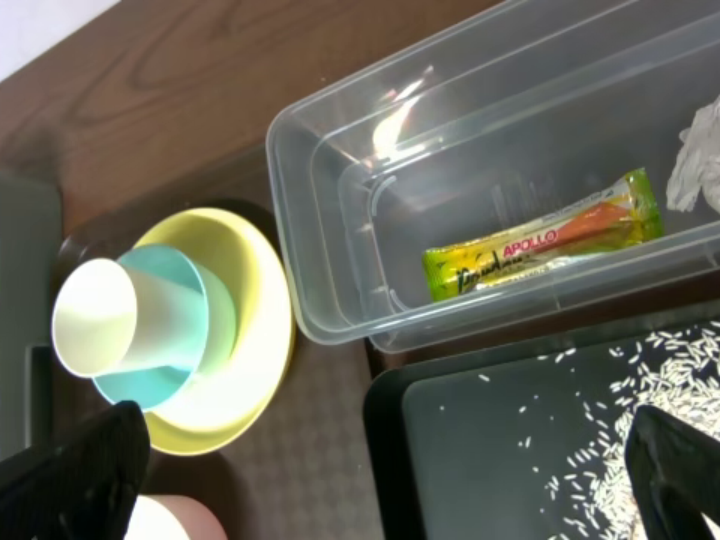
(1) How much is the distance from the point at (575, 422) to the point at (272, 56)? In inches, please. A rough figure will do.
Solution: Approx. 14 in.
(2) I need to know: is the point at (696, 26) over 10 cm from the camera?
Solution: Yes.
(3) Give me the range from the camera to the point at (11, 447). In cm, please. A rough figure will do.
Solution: Approx. 40 cm.
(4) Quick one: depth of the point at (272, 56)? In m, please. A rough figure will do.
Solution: Approx. 0.41 m.
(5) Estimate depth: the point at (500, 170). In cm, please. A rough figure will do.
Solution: Approx. 31 cm.
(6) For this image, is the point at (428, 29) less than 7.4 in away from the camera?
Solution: No.
